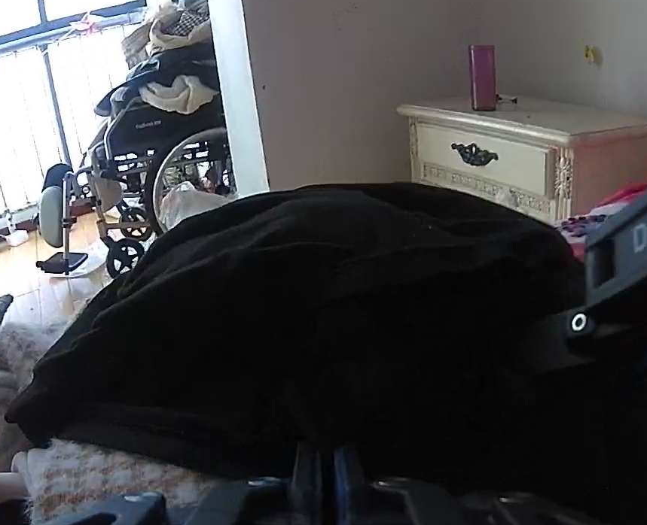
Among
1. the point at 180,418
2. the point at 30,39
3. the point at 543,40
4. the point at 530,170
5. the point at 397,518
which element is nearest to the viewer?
the point at 397,518

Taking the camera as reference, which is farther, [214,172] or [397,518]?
[214,172]

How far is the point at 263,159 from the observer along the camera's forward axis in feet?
5.025

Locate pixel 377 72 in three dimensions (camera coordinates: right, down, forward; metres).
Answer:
(0.156, -0.556, 1.568)

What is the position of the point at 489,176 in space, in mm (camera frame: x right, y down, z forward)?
(406, -217, 1336)

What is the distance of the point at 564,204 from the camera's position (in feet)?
3.708

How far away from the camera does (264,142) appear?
4.960ft

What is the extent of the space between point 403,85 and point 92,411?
156.3 centimetres

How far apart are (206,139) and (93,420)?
1726mm

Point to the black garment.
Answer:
(318, 322)

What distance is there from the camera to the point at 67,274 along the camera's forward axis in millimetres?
2090

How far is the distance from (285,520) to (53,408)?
155 millimetres

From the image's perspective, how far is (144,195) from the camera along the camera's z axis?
1907 millimetres

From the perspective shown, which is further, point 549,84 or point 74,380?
point 549,84

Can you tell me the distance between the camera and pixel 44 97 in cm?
268.1

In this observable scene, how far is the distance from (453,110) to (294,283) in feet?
4.349

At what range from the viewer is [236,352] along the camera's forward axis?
19.9 cm

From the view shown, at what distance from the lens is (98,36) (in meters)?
2.699
